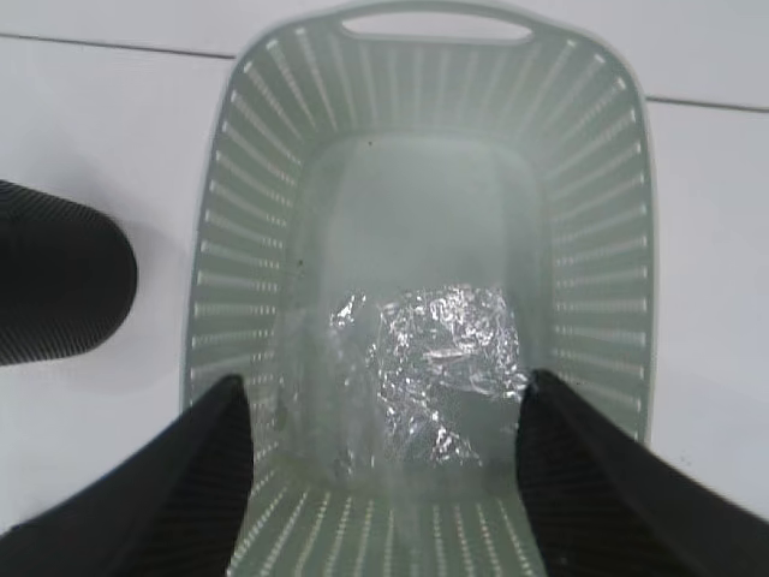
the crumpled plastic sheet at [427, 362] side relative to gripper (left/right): right
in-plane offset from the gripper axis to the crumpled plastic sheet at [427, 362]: 0.024 m right, 0.085 m down
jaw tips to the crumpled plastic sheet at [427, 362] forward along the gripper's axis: 0.137 m
